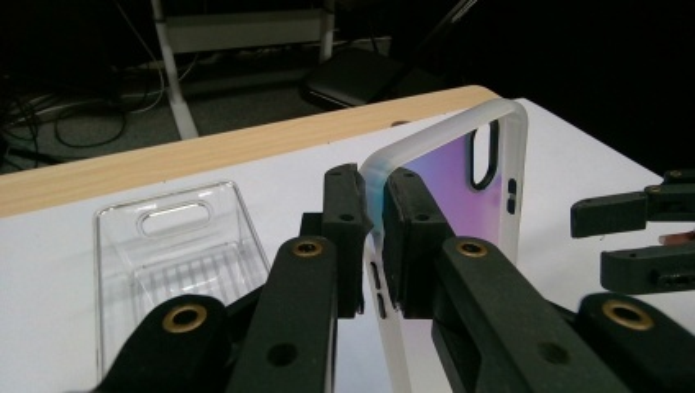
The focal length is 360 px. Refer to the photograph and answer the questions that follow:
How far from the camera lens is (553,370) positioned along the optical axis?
47 millimetres

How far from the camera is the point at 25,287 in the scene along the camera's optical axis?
0.899 feet

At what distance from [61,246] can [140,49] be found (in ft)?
5.513

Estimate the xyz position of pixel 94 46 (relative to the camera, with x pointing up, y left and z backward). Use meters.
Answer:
(0.533, 0.896, -1.256)

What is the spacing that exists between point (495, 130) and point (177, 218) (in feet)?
0.837

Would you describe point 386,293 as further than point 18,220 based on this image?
No

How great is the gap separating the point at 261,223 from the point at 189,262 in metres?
0.075

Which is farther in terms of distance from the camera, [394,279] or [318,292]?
[394,279]

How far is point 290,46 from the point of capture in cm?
222.2

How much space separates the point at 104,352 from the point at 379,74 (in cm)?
104.9

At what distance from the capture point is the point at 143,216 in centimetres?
26.5

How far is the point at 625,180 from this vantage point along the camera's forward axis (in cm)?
47.5

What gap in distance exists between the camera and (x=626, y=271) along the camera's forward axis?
0.188m

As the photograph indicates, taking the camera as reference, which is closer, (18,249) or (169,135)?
(18,249)

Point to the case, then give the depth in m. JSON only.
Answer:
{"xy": [463, 185], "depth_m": 0.171}

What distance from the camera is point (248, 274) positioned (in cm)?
30.5

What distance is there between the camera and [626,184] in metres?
0.471

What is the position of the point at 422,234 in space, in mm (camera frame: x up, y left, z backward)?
(-9, -18, -82)
